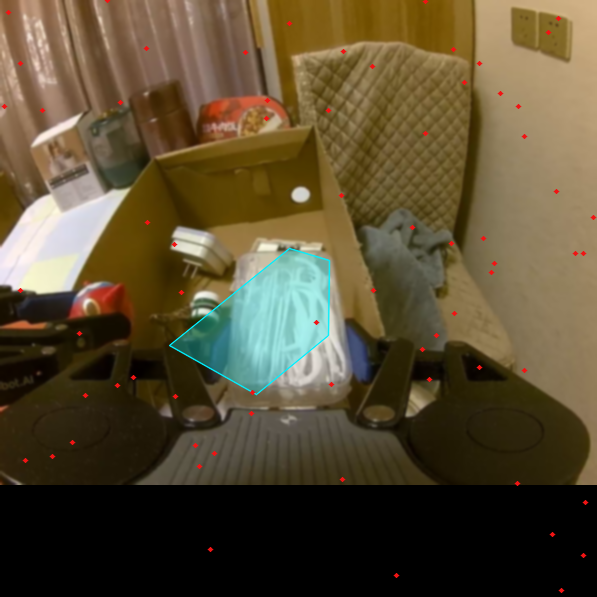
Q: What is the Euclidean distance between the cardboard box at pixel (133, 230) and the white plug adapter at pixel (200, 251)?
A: 8.0 cm
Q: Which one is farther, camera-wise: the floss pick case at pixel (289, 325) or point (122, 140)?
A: point (122, 140)
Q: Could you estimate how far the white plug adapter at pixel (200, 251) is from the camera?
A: 32.5 cm
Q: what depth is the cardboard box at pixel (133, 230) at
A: 29.8 cm
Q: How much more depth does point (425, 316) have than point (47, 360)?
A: 47.9 cm
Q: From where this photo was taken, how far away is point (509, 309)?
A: 68.1 cm
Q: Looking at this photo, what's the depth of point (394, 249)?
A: 59.5 cm
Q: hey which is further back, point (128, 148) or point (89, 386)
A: point (128, 148)
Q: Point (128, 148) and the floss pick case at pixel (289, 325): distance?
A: 60.5 cm
